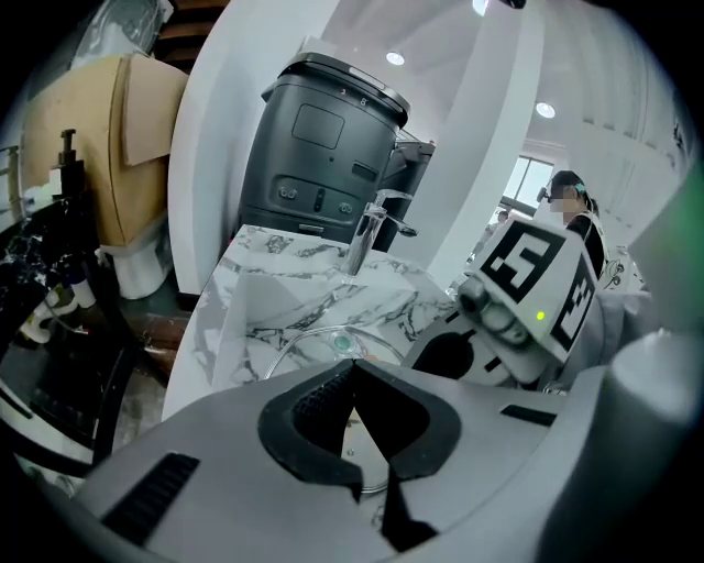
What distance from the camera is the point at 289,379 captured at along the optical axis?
0.075m

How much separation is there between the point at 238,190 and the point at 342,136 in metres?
0.709

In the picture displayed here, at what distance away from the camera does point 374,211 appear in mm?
279

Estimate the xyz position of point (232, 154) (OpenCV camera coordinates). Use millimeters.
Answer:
(-558, -595, 577)

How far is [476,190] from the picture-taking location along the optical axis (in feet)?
1.384

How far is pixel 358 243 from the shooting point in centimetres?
31.4

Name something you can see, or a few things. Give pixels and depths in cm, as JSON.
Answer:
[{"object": "dark grey machine", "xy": [319, 142], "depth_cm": 47.5}]

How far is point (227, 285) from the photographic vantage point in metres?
0.147

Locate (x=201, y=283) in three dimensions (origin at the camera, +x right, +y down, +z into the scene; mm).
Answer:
(-597, 14, 539)

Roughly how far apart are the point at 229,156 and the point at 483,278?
96.8cm

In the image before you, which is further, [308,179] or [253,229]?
[308,179]

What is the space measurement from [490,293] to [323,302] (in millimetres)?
274

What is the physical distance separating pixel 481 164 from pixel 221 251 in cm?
114.9

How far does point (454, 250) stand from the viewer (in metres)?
0.544

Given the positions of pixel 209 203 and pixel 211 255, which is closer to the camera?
pixel 209 203

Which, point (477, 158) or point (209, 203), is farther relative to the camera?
point (209, 203)

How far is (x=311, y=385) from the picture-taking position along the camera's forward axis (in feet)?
0.235

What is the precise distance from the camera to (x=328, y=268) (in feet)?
1.111
